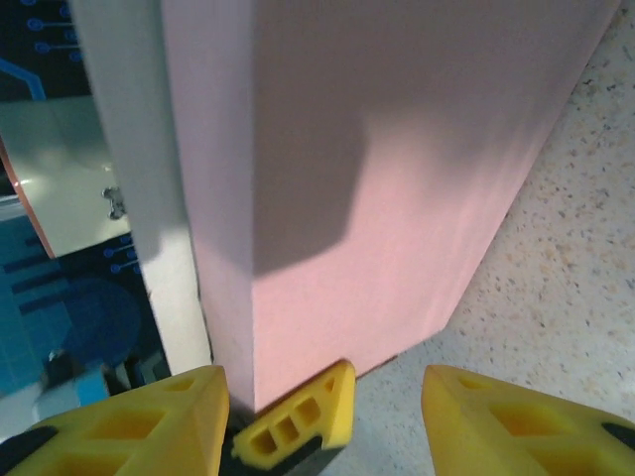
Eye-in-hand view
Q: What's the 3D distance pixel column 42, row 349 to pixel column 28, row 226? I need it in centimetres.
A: Around 24.4 centimetres
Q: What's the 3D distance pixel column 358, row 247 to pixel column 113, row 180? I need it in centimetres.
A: Around 34.5 centimetres
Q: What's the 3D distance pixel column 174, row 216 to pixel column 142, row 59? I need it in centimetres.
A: Around 4.6 centimetres
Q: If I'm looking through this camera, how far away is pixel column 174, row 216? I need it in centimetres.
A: Around 11.9 centimetres
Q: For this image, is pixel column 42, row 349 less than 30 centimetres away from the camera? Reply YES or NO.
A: NO
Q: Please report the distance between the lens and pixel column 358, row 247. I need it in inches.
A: Around 5.1 inches
